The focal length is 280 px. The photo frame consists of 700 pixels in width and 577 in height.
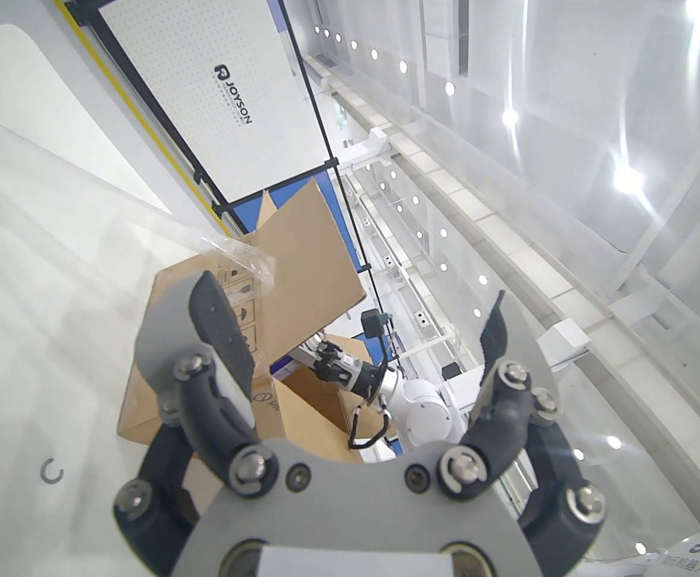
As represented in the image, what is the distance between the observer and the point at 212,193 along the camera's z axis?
2479mm

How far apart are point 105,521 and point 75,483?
0.041 m

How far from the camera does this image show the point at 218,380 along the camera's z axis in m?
0.080

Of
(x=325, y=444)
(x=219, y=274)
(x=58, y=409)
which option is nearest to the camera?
(x=58, y=409)

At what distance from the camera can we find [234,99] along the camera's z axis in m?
1.999

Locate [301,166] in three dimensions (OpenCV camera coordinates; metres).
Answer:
(-0.433, -1.095, 2.493)

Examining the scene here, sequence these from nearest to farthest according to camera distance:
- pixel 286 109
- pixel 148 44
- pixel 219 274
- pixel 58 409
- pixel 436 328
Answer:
pixel 58 409
pixel 219 274
pixel 148 44
pixel 286 109
pixel 436 328

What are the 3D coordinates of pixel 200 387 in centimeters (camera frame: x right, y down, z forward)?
(-3.9, 2.6, 7.5)

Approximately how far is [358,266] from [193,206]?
6.564ft

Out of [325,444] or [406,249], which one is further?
[406,249]

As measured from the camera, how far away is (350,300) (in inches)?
9.43

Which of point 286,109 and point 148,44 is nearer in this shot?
point 148,44

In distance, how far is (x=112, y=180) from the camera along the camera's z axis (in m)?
0.398

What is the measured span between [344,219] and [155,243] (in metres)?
2.685

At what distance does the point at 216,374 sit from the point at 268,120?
8.351 ft

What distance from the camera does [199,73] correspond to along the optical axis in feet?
5.999

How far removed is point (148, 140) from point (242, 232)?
1117mm

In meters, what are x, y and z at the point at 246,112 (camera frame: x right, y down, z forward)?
(-0.788, -1.339, 2.076)

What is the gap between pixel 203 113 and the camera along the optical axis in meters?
2.015

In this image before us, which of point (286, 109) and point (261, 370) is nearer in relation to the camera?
point (261, 370)

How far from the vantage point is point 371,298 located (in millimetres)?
4106

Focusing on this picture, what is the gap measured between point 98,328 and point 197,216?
85.32 inches

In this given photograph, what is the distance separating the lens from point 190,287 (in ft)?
0.311
